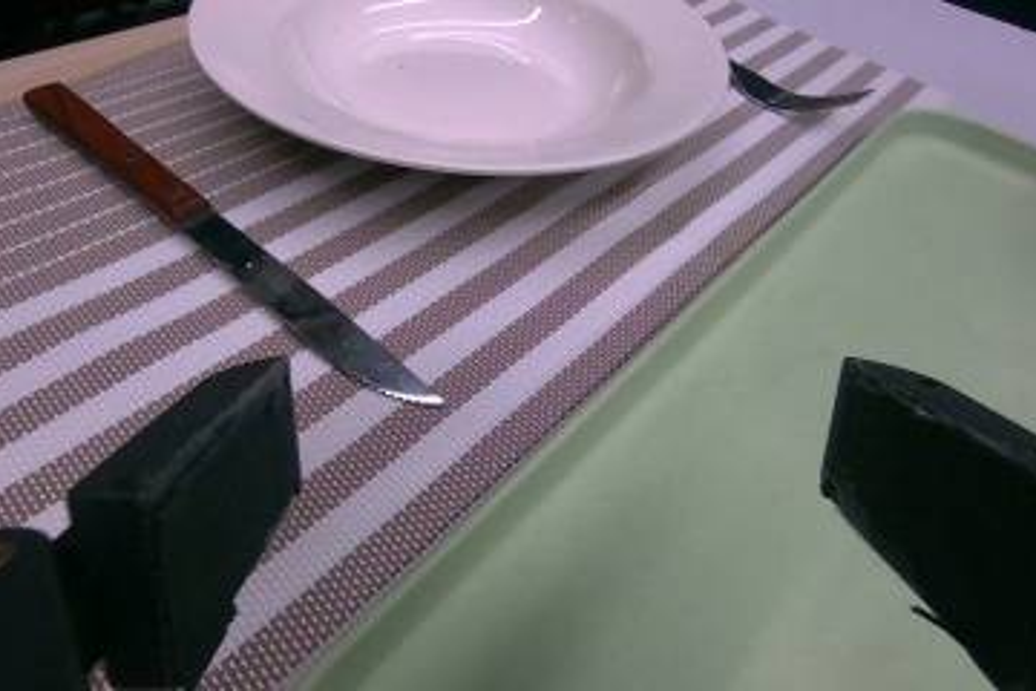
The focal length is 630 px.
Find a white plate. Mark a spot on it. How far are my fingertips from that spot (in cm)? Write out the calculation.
Where the fingertips would meet: at (563, 381), depth: about 11.2 cm
White plate: at (490, 87), depth: about 27.1 cm
Forward = object depth - fingertip depth = 27.1 - 11.2 = 15.9 cm
Right of the fingertips: about -1.6 cm
Down from the fingertips: about -11.8 cm
Straight-line distance = sqrt(forward^2 + right^2 + down^2) = sqrt(15.9^2 + (-1.6)^2 + (-11.8)^2) = 19.9 cm
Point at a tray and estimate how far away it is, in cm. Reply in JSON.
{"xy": [657, 568], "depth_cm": 14.6}
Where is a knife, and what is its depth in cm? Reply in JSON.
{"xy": [317, 323], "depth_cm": 18.4}
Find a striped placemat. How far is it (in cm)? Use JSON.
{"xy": [513, 277], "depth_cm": 20.8}
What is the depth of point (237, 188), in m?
0.223
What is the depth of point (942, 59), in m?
0.360
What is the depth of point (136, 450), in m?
0.065
